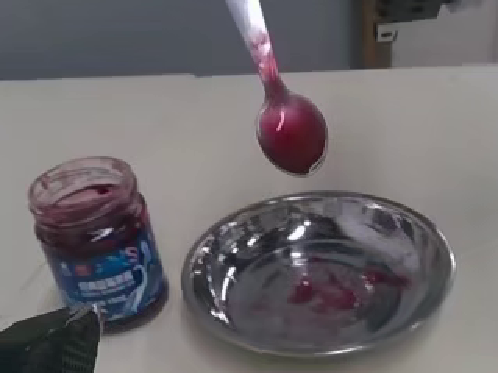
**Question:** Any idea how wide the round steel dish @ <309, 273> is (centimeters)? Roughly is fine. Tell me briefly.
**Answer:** From the image, the width of the round steel dish @ <309, 273> is estimated at 14 cm.

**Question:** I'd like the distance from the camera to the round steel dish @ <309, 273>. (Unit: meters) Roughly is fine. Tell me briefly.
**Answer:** Along the camera's viewing axis, the round steel dish @ <309, 273> is 0.34 m out.

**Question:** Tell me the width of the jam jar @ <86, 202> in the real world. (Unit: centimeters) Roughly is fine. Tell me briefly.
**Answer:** The jam jar @ <86, 202> is approximately 5 cm in width.

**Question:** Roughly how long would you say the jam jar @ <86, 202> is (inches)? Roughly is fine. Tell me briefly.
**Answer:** The longest visible dimension of the jam jar @ <86, 202> is 4 in.

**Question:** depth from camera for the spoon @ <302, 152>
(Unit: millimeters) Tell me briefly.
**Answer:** Along the camera's viewing axis, the spoon @ <302, 152> is 311 mm out.

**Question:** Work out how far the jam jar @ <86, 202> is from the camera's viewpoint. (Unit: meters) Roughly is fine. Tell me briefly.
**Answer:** The camera sees the jam jar @ <86, 202> at a depth of 0.29 m.

